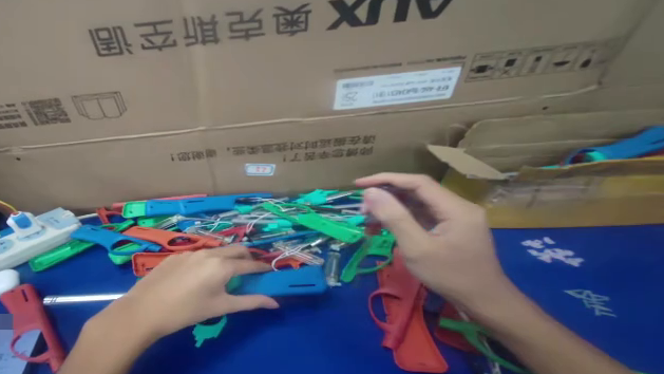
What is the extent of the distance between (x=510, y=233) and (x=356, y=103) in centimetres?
29.2

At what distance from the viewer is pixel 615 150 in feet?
1.904

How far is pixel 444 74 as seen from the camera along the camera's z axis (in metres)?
0.477

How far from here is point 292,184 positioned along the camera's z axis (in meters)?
0.534

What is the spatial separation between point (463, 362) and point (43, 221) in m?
0.526

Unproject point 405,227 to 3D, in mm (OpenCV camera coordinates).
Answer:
(47, 38, 269)

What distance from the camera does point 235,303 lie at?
28.0cm

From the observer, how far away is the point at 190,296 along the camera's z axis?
24.1 centimetres

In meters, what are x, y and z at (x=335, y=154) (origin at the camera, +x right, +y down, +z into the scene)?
(0.001, -0.061, 0.516)

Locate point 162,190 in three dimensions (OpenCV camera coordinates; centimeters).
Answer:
(-25.4, 0.7, 47.0)

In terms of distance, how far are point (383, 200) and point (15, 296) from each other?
39.9cm

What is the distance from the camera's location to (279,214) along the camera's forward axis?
0.474 m

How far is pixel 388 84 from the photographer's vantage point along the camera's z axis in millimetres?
459

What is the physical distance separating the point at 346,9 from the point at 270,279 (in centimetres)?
36.8

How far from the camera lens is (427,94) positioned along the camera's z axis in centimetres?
48.9

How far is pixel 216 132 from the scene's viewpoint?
0.432 meters

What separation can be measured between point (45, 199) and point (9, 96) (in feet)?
0.699
